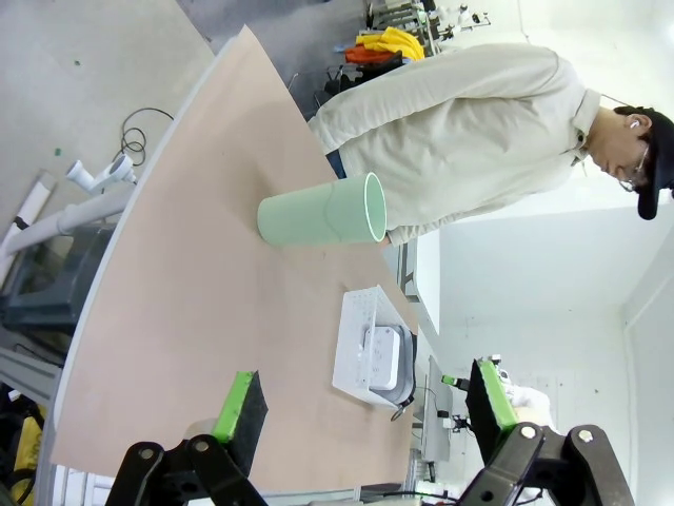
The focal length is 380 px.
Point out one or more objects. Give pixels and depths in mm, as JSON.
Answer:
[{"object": "basket", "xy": [352, 328], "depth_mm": 721}, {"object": "cup", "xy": [321, 211], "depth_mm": 456}]

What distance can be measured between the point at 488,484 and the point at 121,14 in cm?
187.6

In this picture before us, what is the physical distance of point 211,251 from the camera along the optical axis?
414mm

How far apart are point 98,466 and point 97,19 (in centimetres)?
164.3

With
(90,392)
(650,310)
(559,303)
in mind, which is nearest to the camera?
(90,392)

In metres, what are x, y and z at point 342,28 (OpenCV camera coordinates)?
(-0.020, -2.658, 3.588)

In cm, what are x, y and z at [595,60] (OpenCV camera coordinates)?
(307.0, -258.2, 341.7)

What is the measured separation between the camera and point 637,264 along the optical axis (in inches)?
88.41

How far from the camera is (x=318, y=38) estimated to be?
300.3 cm

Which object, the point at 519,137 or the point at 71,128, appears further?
the point at 71,128

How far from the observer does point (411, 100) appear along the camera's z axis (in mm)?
709

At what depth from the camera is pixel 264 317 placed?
0.50 metres

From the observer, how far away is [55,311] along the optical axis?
2.299 ft

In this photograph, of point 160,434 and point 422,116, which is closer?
point 160,434

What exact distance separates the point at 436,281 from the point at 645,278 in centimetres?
188.1

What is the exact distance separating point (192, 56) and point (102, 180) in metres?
1.46

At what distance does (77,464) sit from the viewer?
0.23 metres

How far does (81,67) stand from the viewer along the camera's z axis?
3.421ft
